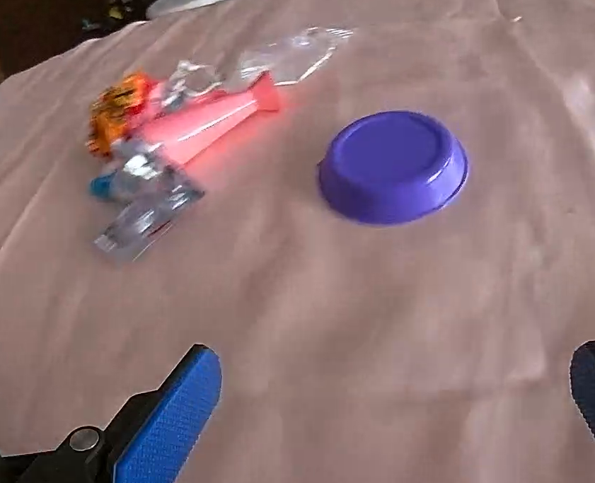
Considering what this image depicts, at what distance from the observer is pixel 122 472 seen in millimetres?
68

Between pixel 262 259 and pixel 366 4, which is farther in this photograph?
pixel 366 4

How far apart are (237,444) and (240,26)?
37.6 cm

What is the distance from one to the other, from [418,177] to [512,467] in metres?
0.125

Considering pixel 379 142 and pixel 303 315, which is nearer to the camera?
pixel 303 315

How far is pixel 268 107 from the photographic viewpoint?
0.268 meters

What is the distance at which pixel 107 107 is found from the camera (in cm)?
25.7

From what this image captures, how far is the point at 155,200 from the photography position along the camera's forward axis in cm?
22.4

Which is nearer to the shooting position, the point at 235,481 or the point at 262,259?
the point at 235,481

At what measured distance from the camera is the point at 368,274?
0.583ft

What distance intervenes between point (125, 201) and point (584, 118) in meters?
0.274

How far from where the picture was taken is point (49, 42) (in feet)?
6.238

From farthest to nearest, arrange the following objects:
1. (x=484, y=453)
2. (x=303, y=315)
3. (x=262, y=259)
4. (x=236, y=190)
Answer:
1. (x=236, y=190)
2. (x=262, y=259)
3. (x=303, y=315)
4. (x=484, y=453)

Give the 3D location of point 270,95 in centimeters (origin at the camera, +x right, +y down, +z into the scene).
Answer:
(-1.9, -9.0, 26.1)

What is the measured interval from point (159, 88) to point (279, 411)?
0.702 feet

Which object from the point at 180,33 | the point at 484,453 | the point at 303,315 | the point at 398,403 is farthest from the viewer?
the point at 180,33

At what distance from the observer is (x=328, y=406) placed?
5.82 inches

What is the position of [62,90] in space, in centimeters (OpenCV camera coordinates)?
(-28.8, -17.0, 44.2)

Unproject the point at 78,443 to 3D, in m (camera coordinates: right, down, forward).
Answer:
(-0.046, 0.039, 0.073)

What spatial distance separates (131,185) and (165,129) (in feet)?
0.123

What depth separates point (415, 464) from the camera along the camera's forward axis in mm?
125

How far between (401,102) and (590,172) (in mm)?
118

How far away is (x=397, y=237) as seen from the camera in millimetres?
185
